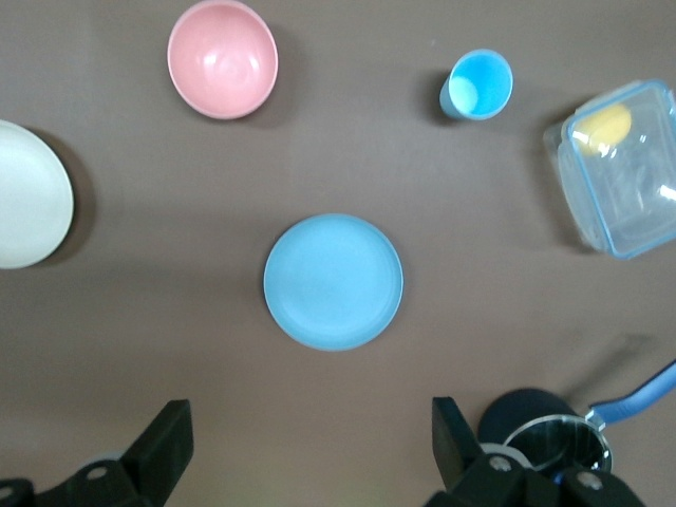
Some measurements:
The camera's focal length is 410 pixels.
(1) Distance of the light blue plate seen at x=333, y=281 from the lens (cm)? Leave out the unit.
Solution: 60.6
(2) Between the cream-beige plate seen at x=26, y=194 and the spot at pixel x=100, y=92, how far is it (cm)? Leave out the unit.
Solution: 17.6
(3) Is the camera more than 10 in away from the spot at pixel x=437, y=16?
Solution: Yep.
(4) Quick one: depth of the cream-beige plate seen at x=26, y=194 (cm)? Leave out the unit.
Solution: 56.0
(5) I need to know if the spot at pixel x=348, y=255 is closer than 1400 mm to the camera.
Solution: Yep.
